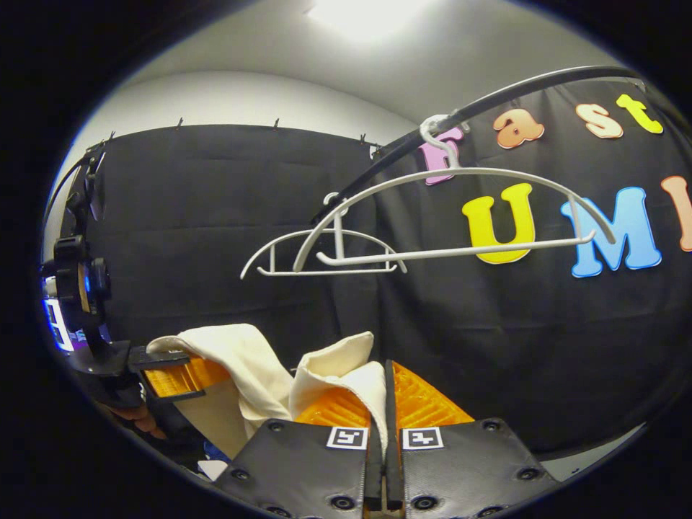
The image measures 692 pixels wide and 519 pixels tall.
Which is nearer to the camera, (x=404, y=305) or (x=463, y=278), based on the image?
(x=463, y=278)

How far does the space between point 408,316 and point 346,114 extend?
222.8 cm

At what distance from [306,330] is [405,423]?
103.6cm

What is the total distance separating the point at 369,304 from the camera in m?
1.172

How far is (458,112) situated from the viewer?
17.8 cm

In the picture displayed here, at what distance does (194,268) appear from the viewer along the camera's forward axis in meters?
0.834

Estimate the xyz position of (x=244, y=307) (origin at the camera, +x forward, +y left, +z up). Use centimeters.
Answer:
(92.2, 44.6, -22.8)

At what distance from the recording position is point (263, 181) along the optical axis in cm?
101.7

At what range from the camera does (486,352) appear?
71.3cm

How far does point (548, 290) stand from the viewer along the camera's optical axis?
549mm

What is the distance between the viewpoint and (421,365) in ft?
3.142

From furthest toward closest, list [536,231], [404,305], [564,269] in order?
[404,305] > [536,231] > [564,269]

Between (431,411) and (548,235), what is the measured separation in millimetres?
813

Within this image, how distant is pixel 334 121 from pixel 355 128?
242mm

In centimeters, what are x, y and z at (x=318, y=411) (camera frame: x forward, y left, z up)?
(8.6, 1.6, -8.0)

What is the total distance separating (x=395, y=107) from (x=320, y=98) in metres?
0.880

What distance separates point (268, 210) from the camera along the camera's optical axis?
1016 mm

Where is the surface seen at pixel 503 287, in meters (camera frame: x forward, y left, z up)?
(0.695, -0.567, -0.117)

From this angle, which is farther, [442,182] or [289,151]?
[289,151]

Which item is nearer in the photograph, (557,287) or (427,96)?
(557,287)

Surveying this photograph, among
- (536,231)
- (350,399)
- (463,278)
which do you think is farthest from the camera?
(463,278)

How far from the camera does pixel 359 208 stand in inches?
48.39

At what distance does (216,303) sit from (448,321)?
989mm
